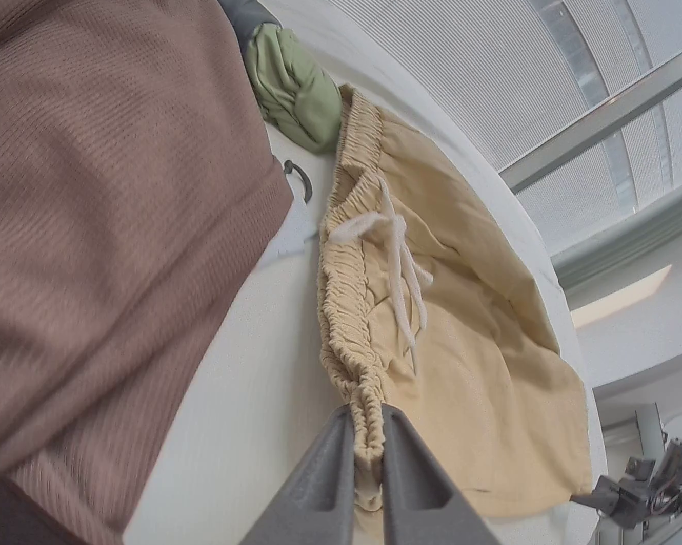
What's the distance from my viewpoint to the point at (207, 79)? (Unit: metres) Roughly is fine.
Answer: 0.12m
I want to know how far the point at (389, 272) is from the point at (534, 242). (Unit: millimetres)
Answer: 1076mm
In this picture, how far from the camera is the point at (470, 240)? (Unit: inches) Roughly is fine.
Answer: 7in
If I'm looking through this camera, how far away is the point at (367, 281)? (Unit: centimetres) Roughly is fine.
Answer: 14cm
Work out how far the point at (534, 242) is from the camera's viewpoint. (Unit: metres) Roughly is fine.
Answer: 0.91m
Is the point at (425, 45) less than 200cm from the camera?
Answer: yes
